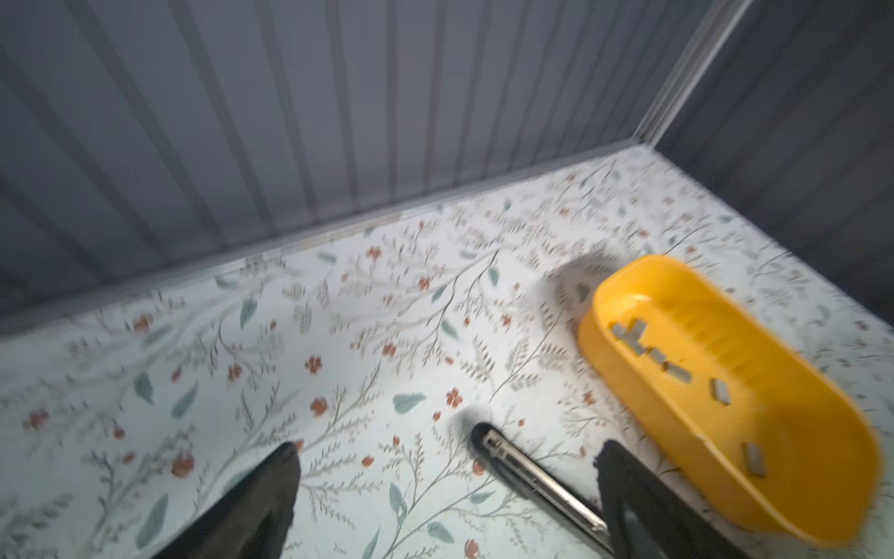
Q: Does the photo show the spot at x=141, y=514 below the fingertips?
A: yes
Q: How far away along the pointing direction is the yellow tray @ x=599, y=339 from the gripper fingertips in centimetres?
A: approximately 19.1 cm
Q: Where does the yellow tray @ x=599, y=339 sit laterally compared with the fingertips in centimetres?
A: right: 15.5 cm
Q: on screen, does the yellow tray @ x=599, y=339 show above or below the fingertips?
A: above
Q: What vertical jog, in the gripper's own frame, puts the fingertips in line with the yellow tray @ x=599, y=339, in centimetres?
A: down: 10.2 cm
